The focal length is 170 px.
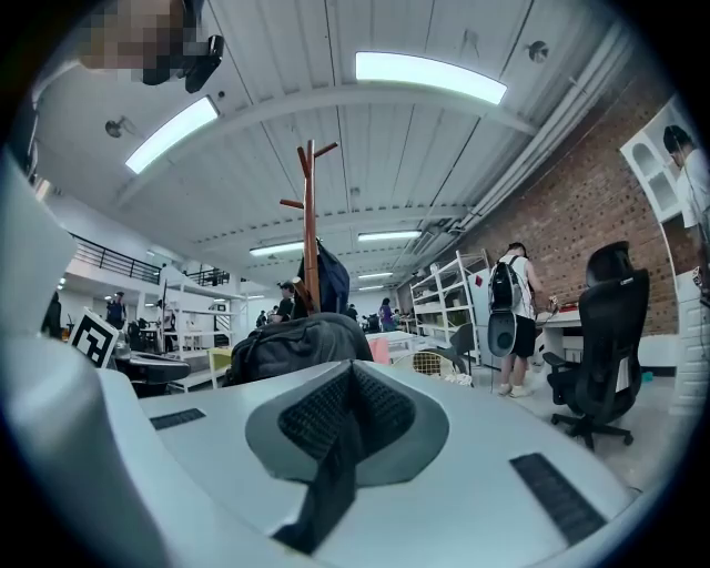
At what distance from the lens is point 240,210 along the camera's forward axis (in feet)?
7.611

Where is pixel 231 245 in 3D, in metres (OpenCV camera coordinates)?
(-2.558, -0.748, 2.974)

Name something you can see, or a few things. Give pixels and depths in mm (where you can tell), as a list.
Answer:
- rack pole (310, 227): 423 mm
- backpack (294, 343)

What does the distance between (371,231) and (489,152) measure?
8.088ft

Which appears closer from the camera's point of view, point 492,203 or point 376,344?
point 376,344

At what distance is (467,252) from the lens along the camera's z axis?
10.238 feet

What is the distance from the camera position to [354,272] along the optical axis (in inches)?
185.94

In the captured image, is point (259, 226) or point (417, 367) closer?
point (417, 367)

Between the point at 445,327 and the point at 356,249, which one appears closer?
the point at 445,327

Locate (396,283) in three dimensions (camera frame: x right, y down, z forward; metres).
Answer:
(1.233, 0.047, 4.898)

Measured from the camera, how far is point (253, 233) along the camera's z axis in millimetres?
2872

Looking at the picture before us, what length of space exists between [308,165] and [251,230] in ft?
10.238

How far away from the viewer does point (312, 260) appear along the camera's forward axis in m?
0.403

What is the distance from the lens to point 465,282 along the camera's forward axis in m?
2.679

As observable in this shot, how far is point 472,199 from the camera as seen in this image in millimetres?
2538

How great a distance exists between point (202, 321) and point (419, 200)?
6.261 meters

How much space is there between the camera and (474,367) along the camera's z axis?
2356 mm

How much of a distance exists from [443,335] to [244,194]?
15.740ft
